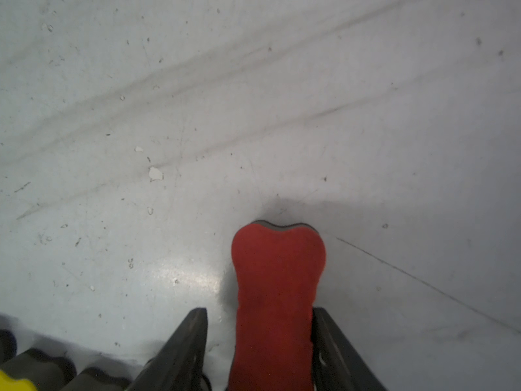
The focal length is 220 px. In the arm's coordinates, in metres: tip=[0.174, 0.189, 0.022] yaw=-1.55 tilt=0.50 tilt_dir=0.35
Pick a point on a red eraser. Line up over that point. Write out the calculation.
Red eraser: at (276, 287)
Going straight down, the gripper lands at: (259, 320)
Error right in the image ≈ 0.009 m
Error up in the image ≈ 0.019 m
Image right, in the arm's axes = (cos(yaw), sin(yaw)) = (cos(-1.55), sin(-1.55)) = (0.021, -1.000)
Image up, in the arm's axes = (-sin(yaw), cos(yaw)) = (1.000, 0.021)
Move = error right × image right + error up × image up = 0.009 × (0.021, -1.000) + 0.019 × (1.000, 0.021) = (0.019, -0.009) m
New position = tip + move = (0.174, 0.189) + (0.019, -0.009) = (0.193, 0.180) m
Length of the move = √(0.019² + (-0.009)²) = 0.021 m
Lined up already (within 0.02 m)? 0.021 ≥ 0.02, so no
